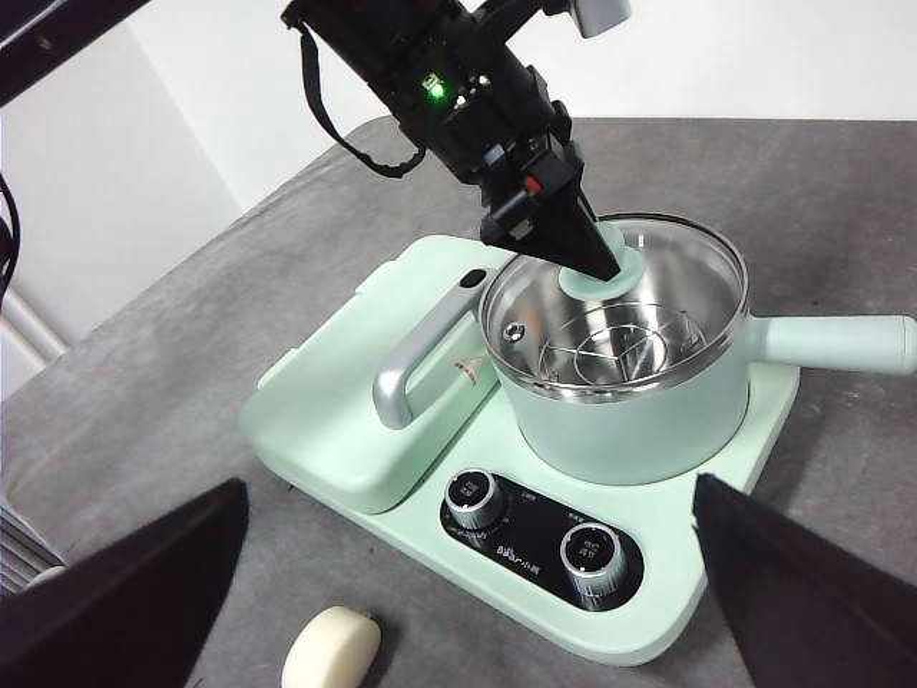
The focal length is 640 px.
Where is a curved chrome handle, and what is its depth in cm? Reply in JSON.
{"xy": [390, 387], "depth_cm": 42.6}
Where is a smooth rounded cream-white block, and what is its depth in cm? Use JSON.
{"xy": [333, 652], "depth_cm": 38.7}
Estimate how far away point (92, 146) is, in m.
1.37
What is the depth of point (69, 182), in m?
1.36
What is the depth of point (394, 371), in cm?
42.7
